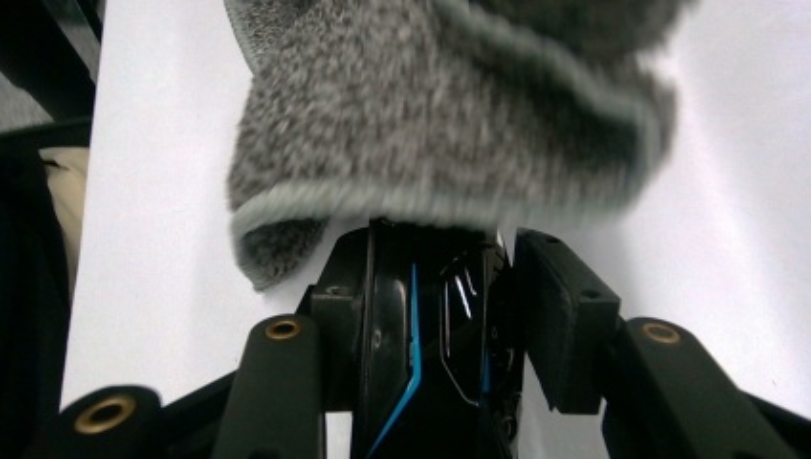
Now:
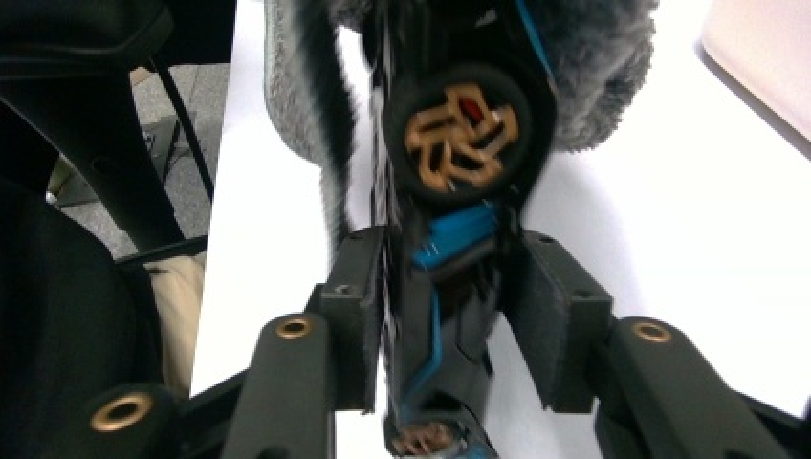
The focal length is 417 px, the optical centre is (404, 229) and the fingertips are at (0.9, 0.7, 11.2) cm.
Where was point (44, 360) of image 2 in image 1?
out of view
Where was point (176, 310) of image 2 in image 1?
[76, 218]
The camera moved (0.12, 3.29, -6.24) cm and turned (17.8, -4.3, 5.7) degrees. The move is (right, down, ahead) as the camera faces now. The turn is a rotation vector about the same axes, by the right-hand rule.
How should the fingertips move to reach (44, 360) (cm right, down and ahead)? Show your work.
Match in image 1: out of view, so can't triangulate
Estimated depth ≈ 22.9 cm
Right of the camera ≈ -20.0 cm
Down from the camera ≈ 7.3 cm
Offset = (right, down, depth) − fingertips = (-20.0, 7.3, 22.9) − (0.9, 0.7, 11.2) = (-20.9, 6.6, 11.7) cm
If I closed now, would that point be between the fingertips? no
